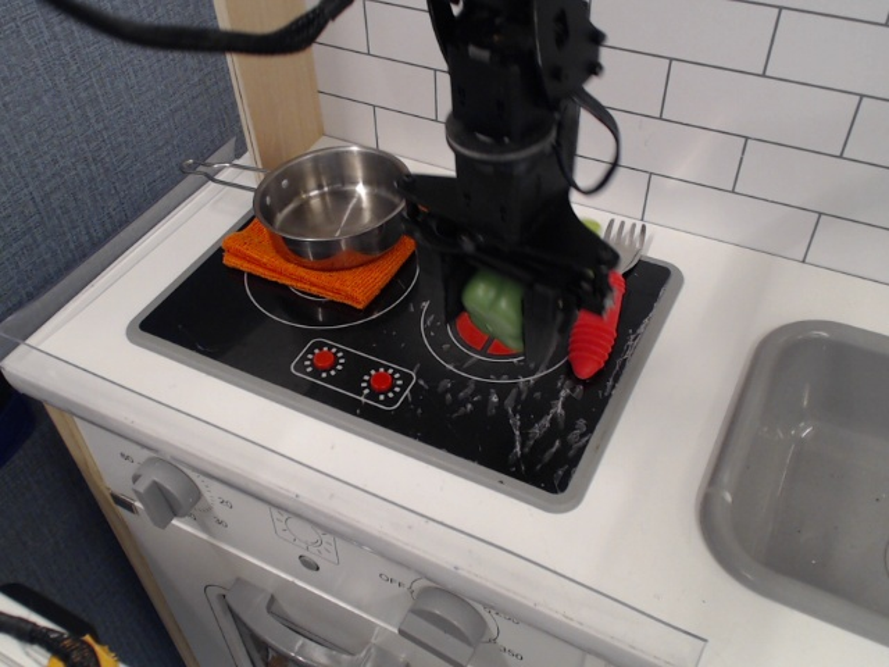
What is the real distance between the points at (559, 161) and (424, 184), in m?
0.06
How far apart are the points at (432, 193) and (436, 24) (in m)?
0.08
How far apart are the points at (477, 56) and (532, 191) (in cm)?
5.9
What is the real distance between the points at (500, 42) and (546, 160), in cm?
5.4
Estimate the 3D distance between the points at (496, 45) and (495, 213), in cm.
6.6
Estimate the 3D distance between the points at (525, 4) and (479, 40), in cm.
3.1
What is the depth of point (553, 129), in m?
0.30
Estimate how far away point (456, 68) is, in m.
0.28
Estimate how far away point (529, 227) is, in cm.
32.7
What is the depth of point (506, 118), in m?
0.28
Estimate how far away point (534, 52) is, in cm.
27.2
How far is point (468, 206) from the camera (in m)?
0.33
